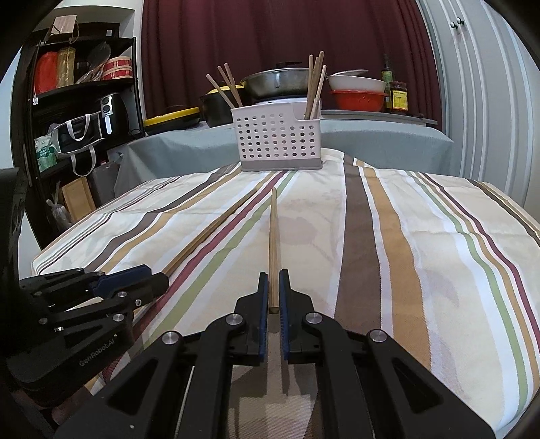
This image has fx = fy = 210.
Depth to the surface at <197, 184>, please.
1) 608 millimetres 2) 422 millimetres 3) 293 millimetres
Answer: 2
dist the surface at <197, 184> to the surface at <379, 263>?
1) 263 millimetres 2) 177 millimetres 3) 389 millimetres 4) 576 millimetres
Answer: 3
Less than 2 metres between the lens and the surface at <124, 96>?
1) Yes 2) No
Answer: 1
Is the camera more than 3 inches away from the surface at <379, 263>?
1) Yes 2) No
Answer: 1
